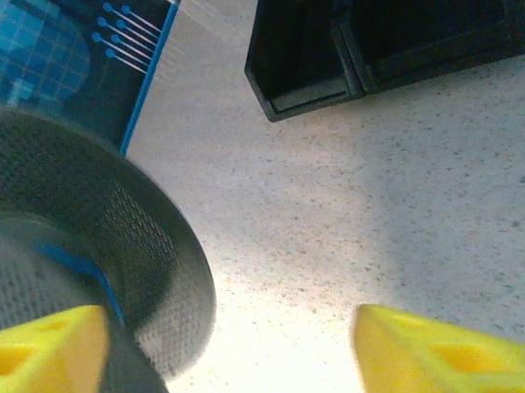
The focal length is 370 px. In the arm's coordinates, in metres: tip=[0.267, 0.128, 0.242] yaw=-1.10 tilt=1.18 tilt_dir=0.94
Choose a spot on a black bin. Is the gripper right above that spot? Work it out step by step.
Black bin: pixel (374, 41)
Going straight down, the gripper lands at: (502, 362)
Offset right in the image ≈ -0.006 m
Offset up in the image ≈ 0.264 m
Image right, in the arm's axes = (cos(yaw), sin(yaw)) = (cos(-1.10), sin(-1.10)) = (0.454, -0.891)
Image up, in the arm's axes = (-sin(yaw), cos(yaw)) = (0.891, 0.454)
Move = offset right × image right + offset up × image up = -0.006 × (0.454, -0.891) + 0.264 × (0.891, 0.454) = (0.233, 0.125) m
New position = tip + move = (0.267, 0.128) + (0.233, 0.125) = (0.500, 0.253) m
Distance to move = √(0.233² + 0.125²) = 0.264 m
Lined up (within 0.02 m)? 0.264 ≥ 0.02, so no
